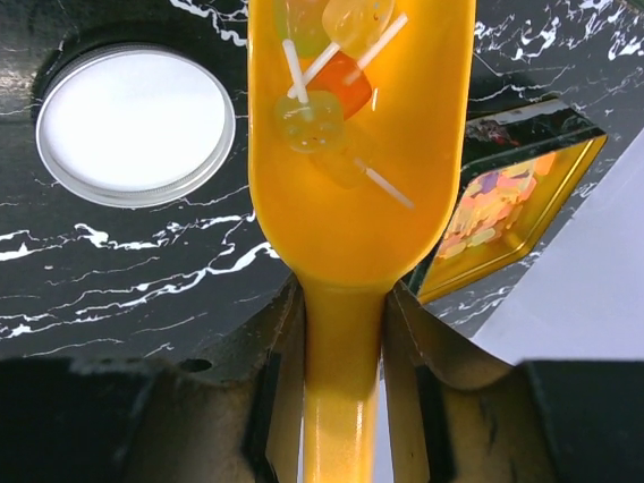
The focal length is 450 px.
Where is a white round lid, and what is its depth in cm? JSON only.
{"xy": [136, 126], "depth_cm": 20.8}
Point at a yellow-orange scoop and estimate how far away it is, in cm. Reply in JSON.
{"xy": [349, 225], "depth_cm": 12.0}
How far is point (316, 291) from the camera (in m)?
0.117
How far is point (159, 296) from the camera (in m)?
0.304
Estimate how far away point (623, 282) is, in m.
0.617
